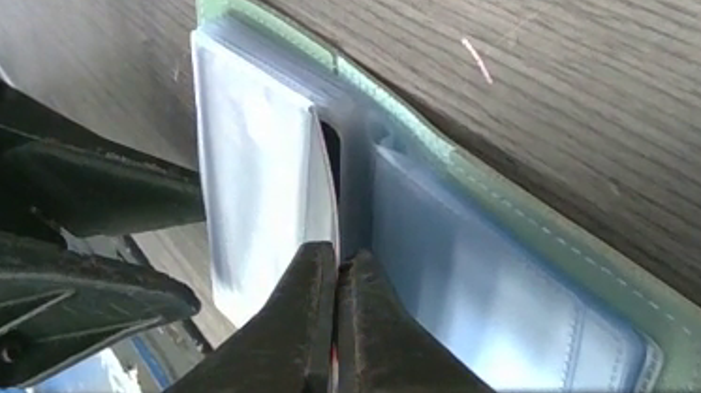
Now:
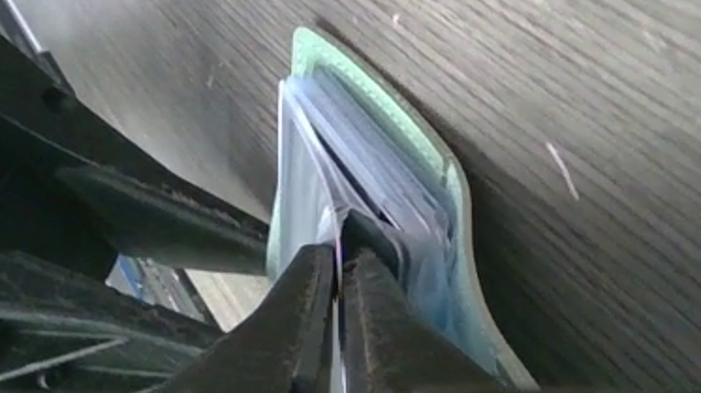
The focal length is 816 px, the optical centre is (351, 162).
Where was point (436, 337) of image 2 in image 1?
on the gripper
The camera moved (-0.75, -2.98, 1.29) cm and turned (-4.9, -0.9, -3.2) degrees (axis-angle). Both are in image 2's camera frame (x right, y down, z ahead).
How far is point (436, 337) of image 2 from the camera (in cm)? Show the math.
Same point in image 1: it moves with the camera, so can't triangulate
Depth ≈ 9.7 cm
